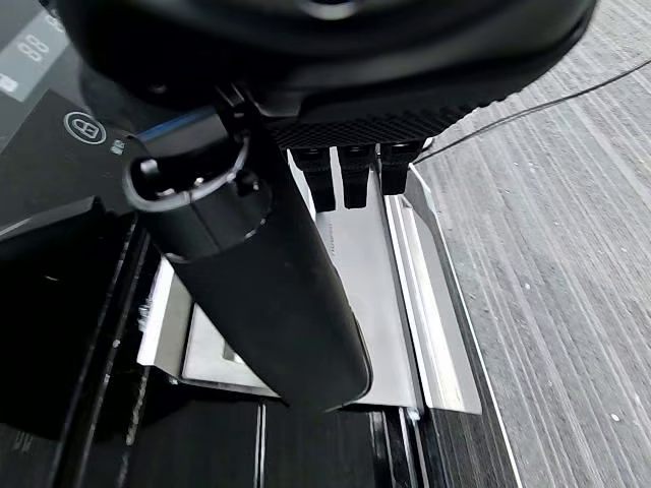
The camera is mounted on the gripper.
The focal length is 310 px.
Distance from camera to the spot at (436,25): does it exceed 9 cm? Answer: No
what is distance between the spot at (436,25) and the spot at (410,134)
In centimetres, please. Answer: 3.1
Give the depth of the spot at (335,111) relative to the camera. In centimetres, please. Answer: 6.0
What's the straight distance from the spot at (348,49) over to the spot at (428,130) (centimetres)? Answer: 3.3
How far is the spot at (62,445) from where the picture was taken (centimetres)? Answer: 11.6
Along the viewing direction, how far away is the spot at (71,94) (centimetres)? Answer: 17.6
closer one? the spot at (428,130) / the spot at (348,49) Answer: spot at (348,49)
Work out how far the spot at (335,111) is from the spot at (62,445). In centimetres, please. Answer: 15.4
